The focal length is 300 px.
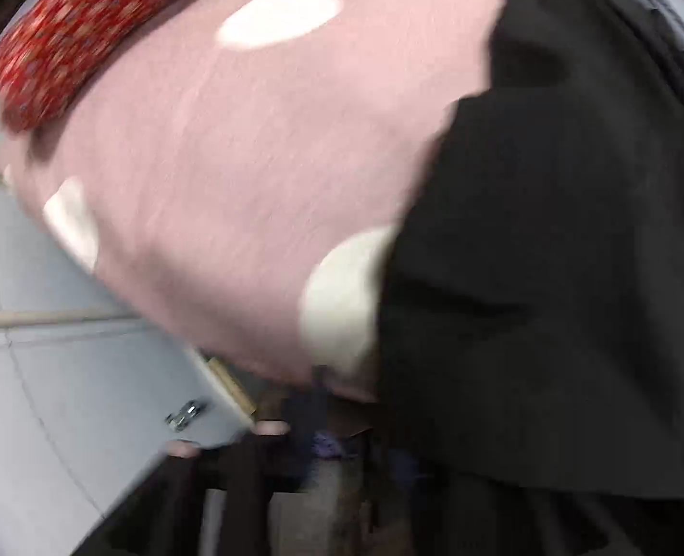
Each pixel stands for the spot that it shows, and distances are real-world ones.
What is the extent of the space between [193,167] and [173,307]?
76mm

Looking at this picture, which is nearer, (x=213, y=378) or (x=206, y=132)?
(x=206, y=132)

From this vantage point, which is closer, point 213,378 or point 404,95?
point 404,95

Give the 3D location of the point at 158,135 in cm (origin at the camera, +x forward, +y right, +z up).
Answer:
(13.7, -11.0, 8.6)

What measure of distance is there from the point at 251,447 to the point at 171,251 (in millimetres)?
106

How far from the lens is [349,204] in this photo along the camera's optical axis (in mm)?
127

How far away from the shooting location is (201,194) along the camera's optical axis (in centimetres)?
13.4

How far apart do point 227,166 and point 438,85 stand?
11.7cm

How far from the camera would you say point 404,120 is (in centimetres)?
12.6

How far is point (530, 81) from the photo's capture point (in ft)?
0.405

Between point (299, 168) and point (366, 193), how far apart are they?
0.033 m

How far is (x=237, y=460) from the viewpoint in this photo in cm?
6.6

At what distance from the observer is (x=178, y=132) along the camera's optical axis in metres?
0.135

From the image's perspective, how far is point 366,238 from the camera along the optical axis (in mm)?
126

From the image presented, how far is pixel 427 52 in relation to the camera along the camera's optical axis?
128mm

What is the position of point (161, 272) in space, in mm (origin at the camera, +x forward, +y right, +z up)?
(137, -96, 4)

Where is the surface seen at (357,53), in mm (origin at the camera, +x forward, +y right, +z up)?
(126, 6, 122)

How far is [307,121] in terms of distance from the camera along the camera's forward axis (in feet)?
0.421

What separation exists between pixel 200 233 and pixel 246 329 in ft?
0.170

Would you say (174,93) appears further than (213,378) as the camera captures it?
No

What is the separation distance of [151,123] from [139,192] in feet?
0.150
